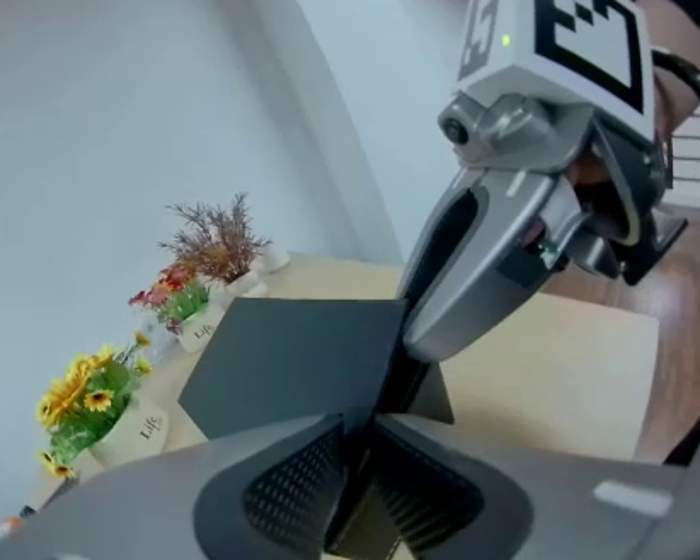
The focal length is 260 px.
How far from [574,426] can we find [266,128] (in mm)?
1102

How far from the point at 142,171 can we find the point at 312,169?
61.0cm

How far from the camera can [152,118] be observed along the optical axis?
2.105ft

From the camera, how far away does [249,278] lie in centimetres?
58.9

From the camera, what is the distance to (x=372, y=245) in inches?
43.02

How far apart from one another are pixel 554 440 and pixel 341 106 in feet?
3.173

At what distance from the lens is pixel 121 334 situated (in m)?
0.679

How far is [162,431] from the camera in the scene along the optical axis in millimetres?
295

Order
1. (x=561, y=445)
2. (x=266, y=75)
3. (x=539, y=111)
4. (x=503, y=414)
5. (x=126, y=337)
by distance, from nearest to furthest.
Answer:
(x=539, y=111)
(x=561, y=445)
(x=503, y=414)
(x=126, y=337)
(x=266, y=75)

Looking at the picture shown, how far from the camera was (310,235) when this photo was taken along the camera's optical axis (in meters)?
1.034

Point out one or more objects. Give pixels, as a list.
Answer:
- lid [290, 361]

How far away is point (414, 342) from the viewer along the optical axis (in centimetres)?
10.9

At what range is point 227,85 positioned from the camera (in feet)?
2.466

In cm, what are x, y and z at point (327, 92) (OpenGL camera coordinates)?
(-7.8, 64.4, -77.8)

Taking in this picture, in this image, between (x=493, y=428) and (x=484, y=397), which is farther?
(x=484, y=397)

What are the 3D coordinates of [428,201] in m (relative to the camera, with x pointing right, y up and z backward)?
(0.323, 0.329, -1.021)

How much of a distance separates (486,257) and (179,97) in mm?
1044
